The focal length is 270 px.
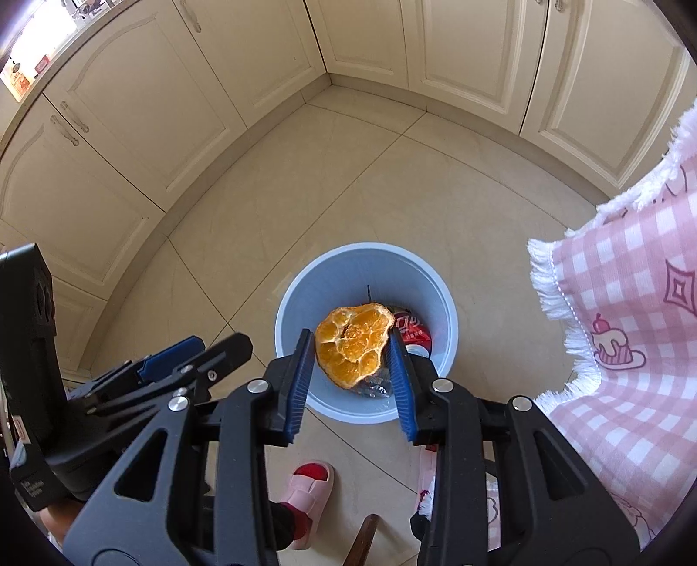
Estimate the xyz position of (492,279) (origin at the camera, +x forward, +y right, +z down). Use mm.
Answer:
(581, 341, 27)

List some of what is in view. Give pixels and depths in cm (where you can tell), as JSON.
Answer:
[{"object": "orange peel", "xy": [353, 344], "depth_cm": 11.7}, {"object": "pink checked cloth", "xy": [632, 327]}]

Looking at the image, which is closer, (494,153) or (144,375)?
(144,375)

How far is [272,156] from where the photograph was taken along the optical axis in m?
0.888

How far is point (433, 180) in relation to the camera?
2.361 ft

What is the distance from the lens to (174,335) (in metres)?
0.693

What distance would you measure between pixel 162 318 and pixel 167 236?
32.2cm

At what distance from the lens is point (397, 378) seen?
92 mm

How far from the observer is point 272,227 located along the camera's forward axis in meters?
0.759

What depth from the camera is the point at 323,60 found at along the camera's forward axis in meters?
0.882

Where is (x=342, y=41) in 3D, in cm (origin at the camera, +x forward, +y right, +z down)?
(73.6, -2.9, -84.2)

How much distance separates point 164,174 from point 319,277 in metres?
0.722

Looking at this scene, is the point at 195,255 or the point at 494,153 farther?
the point at 195,255

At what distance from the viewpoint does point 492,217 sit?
641 mm

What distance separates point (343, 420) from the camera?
0.978ft

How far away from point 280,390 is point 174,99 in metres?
0.903

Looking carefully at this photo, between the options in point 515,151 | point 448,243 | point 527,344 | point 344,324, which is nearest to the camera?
point 344,324

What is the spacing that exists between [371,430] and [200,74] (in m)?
1.088
